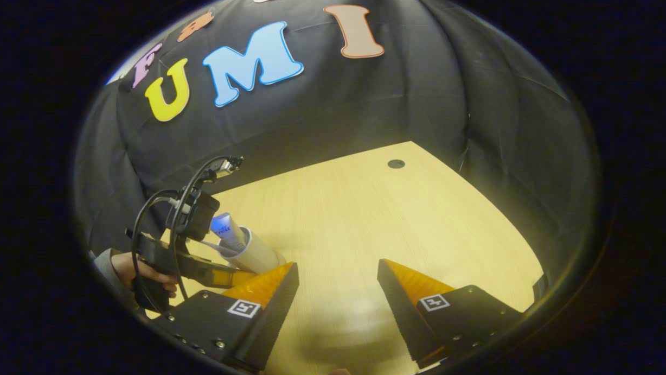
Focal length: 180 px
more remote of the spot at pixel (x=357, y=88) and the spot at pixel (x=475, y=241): spot at pixel (x=357, y=88)
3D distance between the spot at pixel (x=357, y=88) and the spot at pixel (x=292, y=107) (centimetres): 21.9
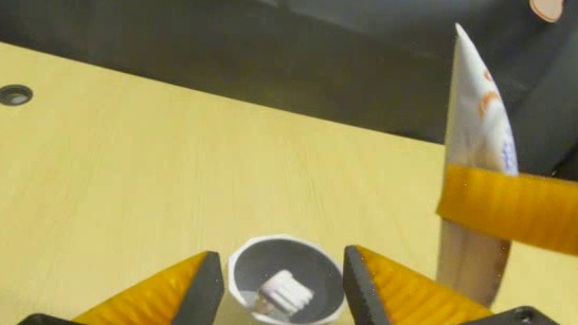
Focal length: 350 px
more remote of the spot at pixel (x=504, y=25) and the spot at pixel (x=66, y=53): spot at pixel (x=504, y=25)
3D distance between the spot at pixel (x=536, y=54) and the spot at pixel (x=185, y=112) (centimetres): 73.9
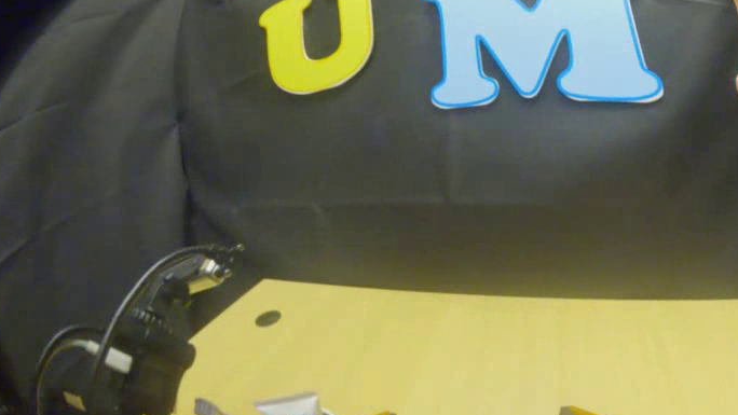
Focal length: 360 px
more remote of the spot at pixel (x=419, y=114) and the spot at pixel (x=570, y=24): spot at pixel (x=419, y=114)
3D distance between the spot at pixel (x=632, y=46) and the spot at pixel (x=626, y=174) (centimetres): 22.9
